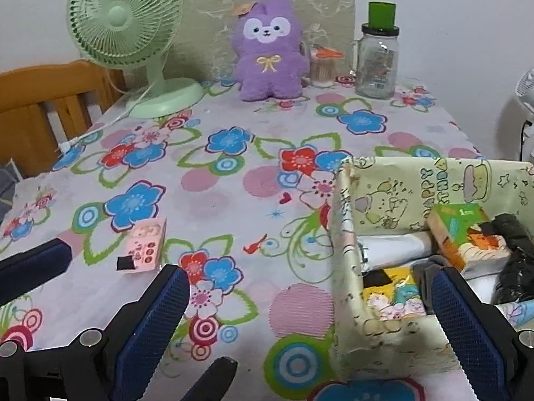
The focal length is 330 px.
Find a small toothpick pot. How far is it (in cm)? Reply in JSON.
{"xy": [323, 68], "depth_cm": 64.2}
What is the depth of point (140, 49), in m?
0.47
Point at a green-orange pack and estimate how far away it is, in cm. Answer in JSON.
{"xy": [463, 235], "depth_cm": 24.4}
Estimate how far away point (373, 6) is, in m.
0.53
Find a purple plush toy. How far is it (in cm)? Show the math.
Location: (267, 50)
Opposite edges: (236, 51), (301, 47)
Span in pixels = sqrt((301 - 236)**2 + (51 - 47)**2) = 65 px
Real span ~ 12.5 cm
Distance = focal length * real span / span in pixels = 330 * 12.5 / 65 = 63.5 cm
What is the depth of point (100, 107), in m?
0.69
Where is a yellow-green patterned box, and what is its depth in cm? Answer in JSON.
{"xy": [471, 178], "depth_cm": 27.6}
